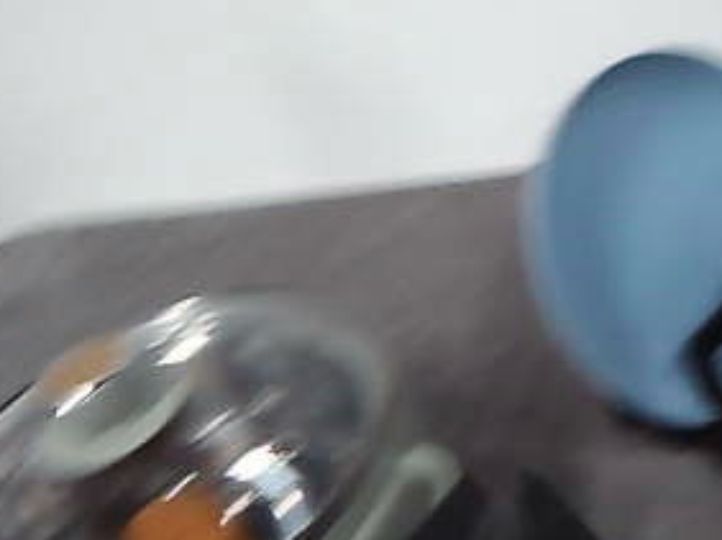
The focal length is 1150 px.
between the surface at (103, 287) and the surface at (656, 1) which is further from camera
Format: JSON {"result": "surface at (103, 287)"}
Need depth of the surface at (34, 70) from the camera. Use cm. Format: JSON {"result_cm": 107.9}
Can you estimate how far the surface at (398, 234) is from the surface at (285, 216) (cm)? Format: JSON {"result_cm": 14.0}
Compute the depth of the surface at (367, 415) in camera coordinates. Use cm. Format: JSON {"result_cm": 53.3}
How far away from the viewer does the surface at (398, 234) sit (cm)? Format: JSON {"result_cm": 91.7}
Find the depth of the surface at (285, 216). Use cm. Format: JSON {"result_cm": 101.9}
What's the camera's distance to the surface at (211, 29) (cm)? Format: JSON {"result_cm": 97.6}
